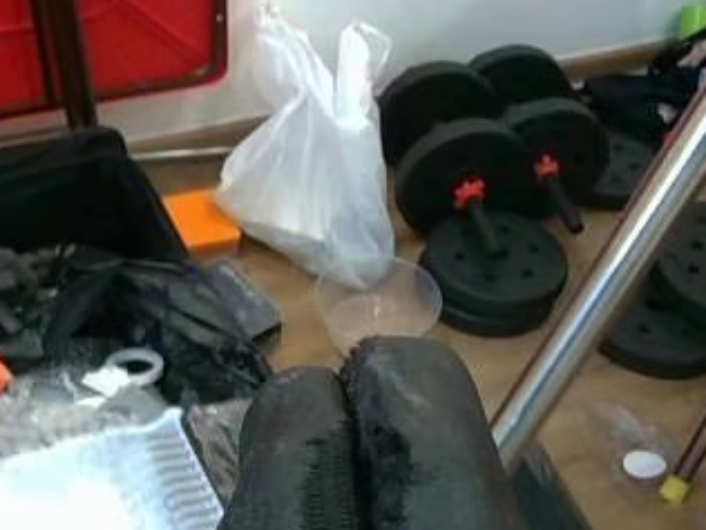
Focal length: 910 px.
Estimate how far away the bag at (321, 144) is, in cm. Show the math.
True span: about 34.3 cm
Opposite edges: (297, 260), (346, 28)
Span in the image = sqrt((346 - 297)^2 + (260 - 28)^2) = 237 px
Depth = focal length * true span / span in the image = 910 * 34.3 / 237 = 131.7 cm
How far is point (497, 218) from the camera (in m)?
1.360
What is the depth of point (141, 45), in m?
1.296
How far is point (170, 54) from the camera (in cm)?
132.2
